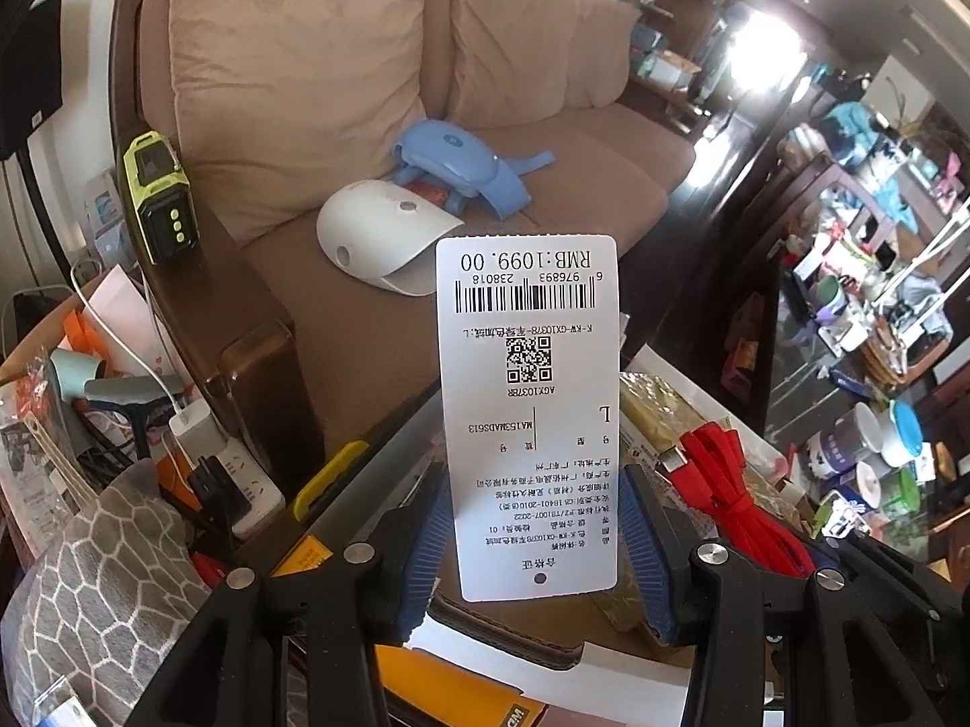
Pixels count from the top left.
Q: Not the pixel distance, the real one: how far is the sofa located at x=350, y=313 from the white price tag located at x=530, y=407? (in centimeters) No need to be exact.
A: 48
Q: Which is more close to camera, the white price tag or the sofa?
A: white price tag
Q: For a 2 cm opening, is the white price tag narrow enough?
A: nope
